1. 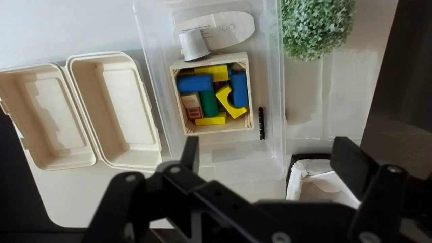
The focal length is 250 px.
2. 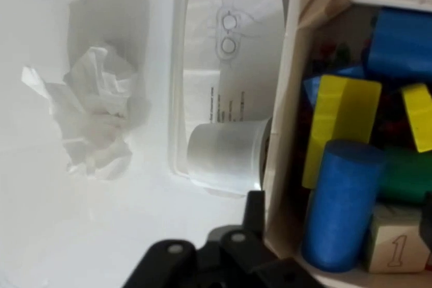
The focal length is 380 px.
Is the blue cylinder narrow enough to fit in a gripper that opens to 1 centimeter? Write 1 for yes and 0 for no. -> 0
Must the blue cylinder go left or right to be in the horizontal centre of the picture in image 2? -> left
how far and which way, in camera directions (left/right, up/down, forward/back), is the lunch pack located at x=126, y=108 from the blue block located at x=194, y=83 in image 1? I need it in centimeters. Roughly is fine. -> left by 15 centimeters, down by 4 centimeters, forward by 8 centimeters
